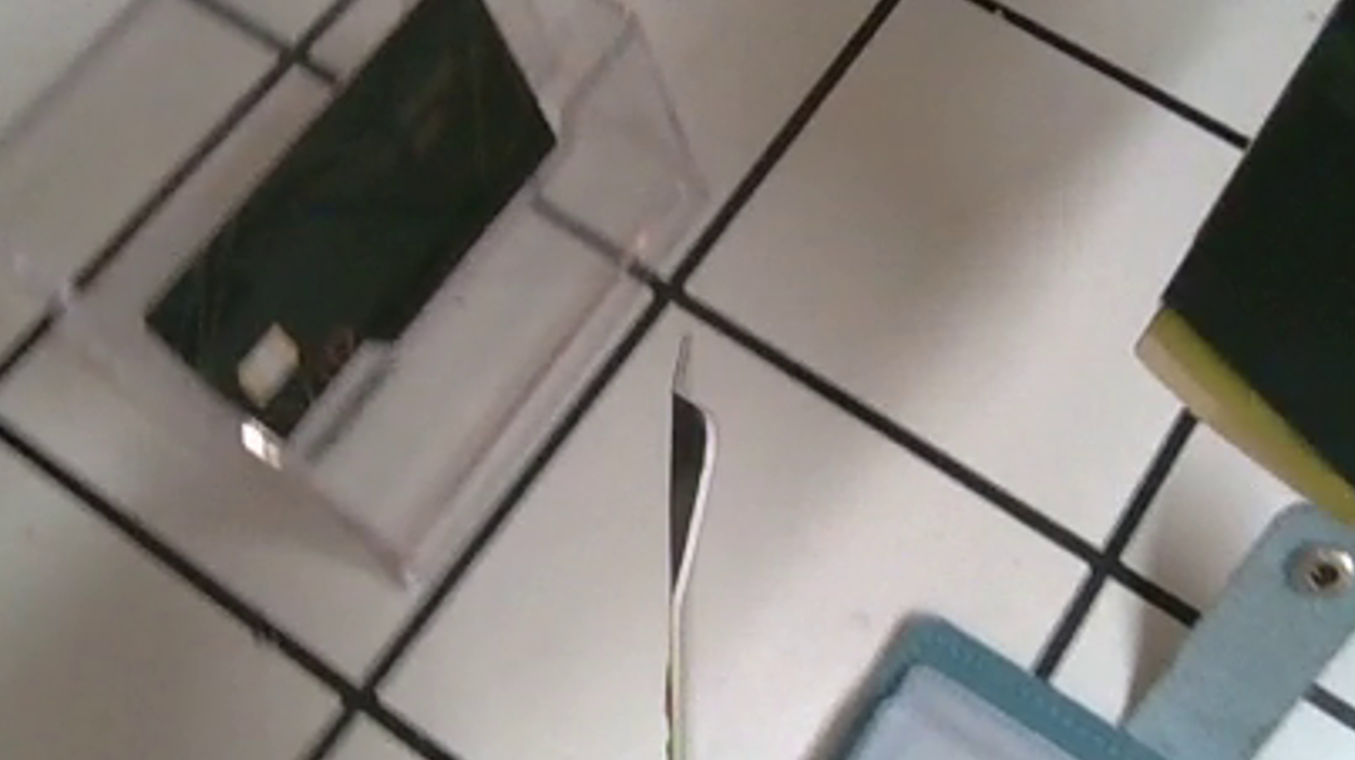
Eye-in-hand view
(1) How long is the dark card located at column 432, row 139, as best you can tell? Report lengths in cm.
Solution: 8.1 centimeters
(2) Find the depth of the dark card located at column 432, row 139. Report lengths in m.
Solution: 0.237 meters
